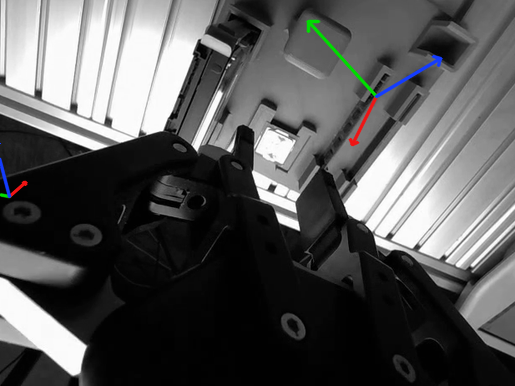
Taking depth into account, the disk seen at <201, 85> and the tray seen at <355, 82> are 18.9 centimeters apart.
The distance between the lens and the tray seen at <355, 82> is 31.7 centimeters.
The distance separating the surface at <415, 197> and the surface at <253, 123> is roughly 20.7 centimeters.
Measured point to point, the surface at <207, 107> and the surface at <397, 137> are 23.7 centimeters apart.
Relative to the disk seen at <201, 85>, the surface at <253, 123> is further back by 15.3 centimeters.
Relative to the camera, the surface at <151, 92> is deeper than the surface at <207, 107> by 15.3 centimeters.
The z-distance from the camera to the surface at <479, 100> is 32.4 centimeters.
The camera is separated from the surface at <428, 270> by 43.5 centimeters.
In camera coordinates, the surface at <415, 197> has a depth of 38.2 centimeters.
